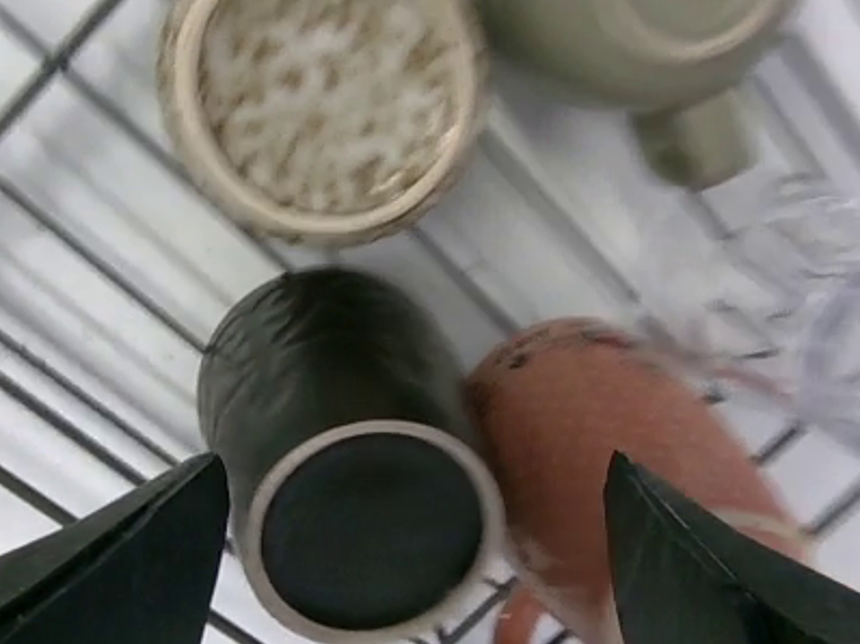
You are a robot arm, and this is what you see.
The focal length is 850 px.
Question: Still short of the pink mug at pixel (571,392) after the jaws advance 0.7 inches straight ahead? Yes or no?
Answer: yes

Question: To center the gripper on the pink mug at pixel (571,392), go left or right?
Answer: right

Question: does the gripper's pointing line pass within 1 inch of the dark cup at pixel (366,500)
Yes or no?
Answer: yes

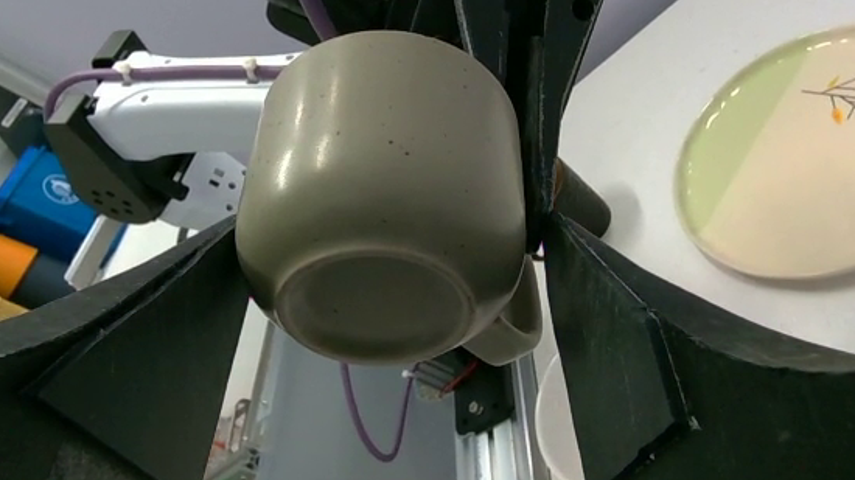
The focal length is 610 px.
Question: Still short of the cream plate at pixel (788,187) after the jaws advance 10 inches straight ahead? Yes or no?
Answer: no

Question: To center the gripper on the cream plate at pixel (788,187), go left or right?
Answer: right

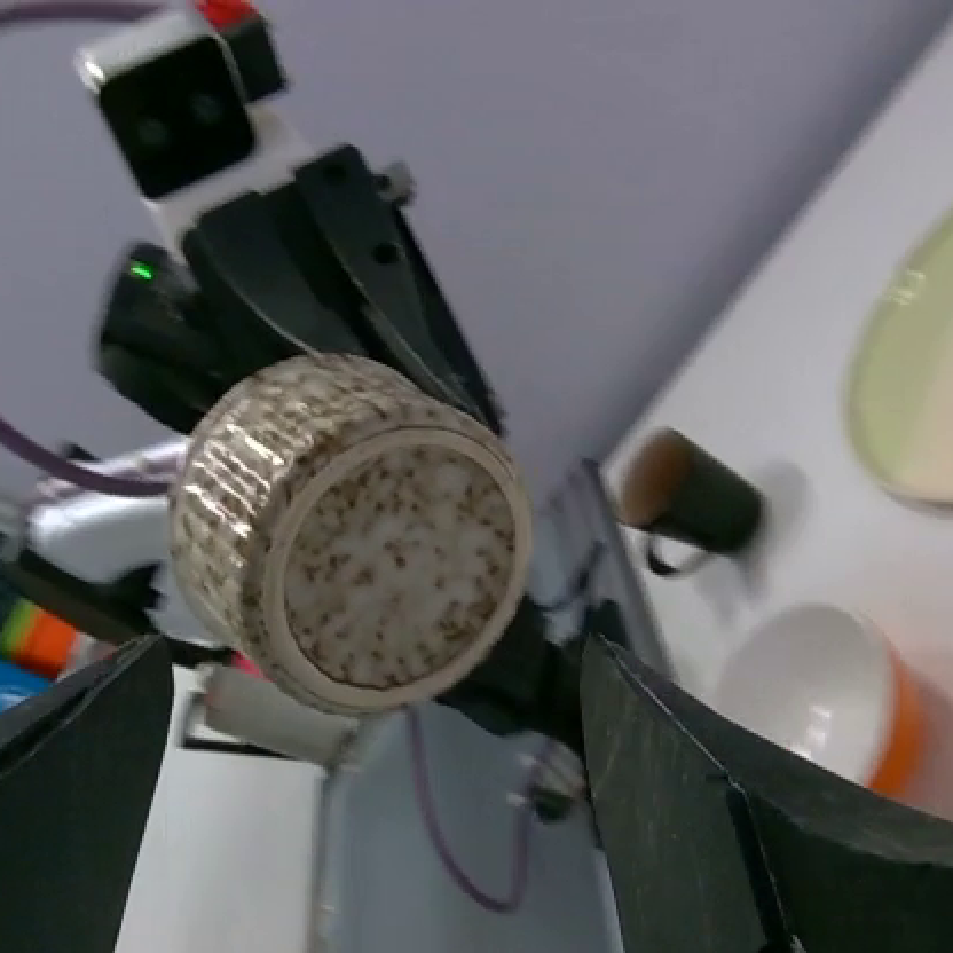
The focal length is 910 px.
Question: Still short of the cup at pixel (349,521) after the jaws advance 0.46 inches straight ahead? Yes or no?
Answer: yes

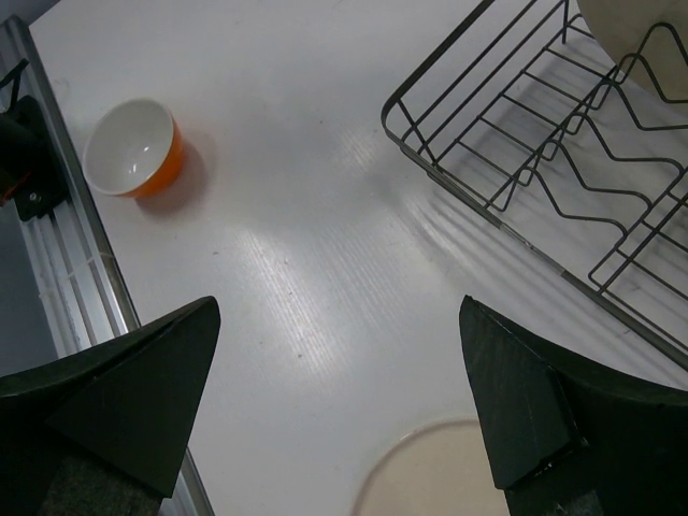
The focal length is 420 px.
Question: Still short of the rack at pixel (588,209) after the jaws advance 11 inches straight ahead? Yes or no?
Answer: no

